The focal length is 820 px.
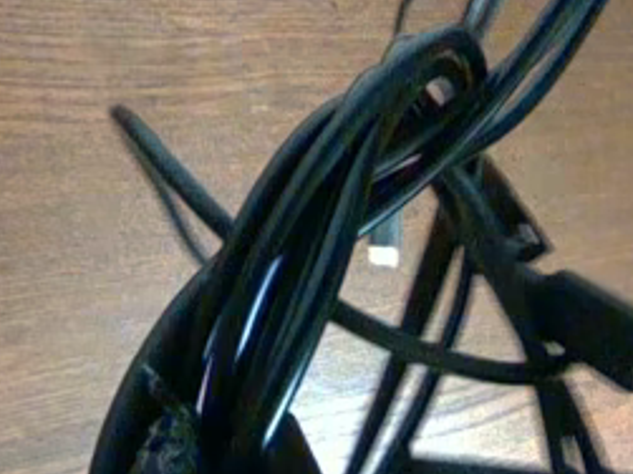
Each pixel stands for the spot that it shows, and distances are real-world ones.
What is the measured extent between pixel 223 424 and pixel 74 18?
0.906 ft

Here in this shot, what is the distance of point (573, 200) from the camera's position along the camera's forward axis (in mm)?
482

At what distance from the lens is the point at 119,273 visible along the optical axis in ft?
1.099

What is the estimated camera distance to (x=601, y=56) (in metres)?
0.501

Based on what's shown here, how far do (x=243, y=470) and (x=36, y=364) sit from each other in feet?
0.849

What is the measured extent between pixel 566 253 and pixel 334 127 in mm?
400

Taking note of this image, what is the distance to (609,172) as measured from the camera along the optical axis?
1.638 feet

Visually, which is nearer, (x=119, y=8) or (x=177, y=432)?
(x=177, y=432)

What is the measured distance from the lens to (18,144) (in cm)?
31.3

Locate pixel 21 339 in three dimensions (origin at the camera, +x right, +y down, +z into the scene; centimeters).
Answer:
(-11.5, 3.9, 31.3)

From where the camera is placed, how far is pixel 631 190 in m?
0.510

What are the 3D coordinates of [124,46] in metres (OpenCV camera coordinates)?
(-0.081, -0.081, 0.337)

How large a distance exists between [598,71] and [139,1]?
29.1cm

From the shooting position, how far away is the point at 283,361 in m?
0.093

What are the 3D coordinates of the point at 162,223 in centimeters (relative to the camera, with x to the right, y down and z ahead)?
(-6.6, -0.6, 34.5)

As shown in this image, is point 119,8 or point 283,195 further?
point 119,8

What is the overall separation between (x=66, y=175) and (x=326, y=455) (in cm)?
17.5

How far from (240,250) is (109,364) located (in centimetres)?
25.1

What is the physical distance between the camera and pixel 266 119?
1.226 ft

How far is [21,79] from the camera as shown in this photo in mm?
313
